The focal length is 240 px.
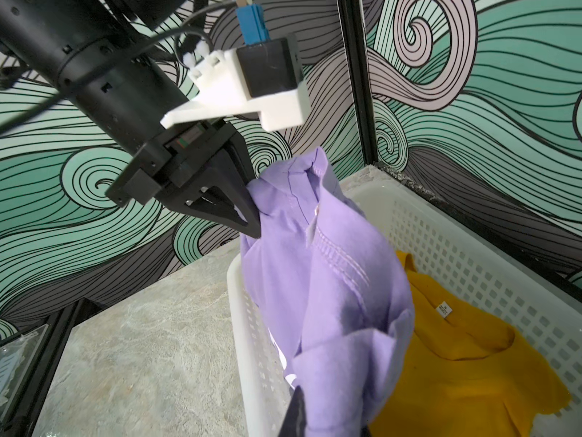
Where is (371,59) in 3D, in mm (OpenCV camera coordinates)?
(164, -298, 474)

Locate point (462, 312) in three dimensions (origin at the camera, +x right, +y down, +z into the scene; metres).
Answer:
(0.223, 0.114, 0.294)

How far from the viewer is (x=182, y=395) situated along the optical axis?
0.352m

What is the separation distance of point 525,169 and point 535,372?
0.225 meters

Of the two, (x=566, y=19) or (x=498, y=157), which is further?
(x=498, y=157)

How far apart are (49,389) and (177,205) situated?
0.477 metres

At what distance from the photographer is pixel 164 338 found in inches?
16.80

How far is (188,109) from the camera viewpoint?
16.5 cm

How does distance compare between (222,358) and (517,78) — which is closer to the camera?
(517,78)

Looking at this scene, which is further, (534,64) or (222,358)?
(222,358)

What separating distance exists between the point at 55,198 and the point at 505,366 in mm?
700

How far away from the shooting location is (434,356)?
281mm

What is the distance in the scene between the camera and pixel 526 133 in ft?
0.890

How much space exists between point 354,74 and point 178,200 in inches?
18.25

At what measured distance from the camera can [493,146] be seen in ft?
1.037

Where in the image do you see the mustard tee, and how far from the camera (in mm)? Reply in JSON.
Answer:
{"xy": [475, 371], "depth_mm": 250}

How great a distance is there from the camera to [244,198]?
20.5 cm

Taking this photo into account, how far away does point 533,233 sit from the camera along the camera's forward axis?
0.309m
